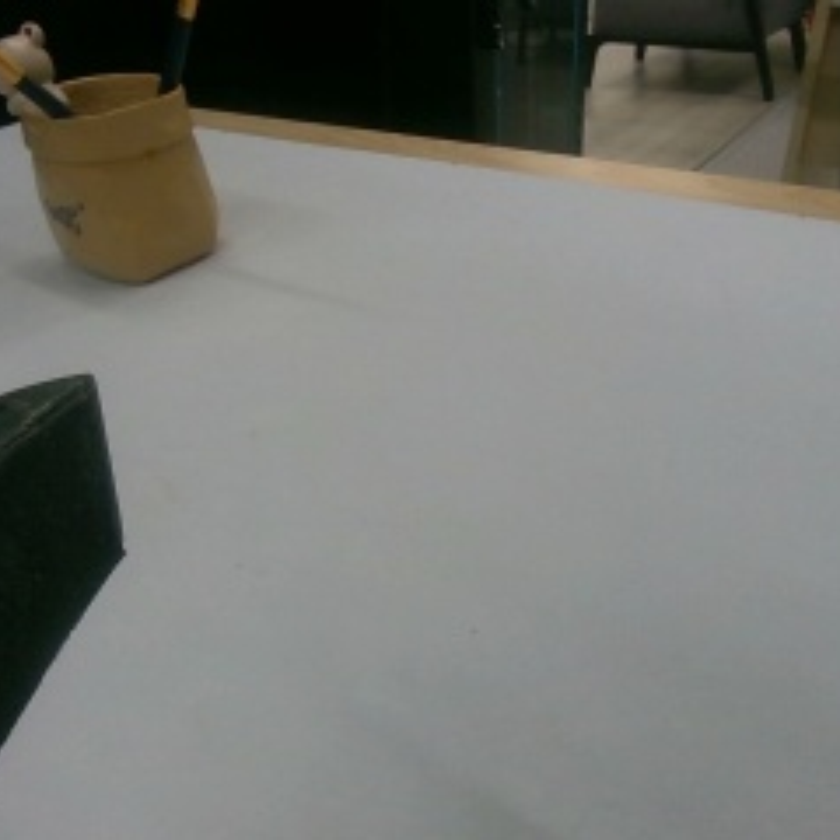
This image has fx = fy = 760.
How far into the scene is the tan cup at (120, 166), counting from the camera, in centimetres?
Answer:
About 32.6 cm from the camera.
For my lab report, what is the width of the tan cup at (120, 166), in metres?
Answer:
0.072 m wide.
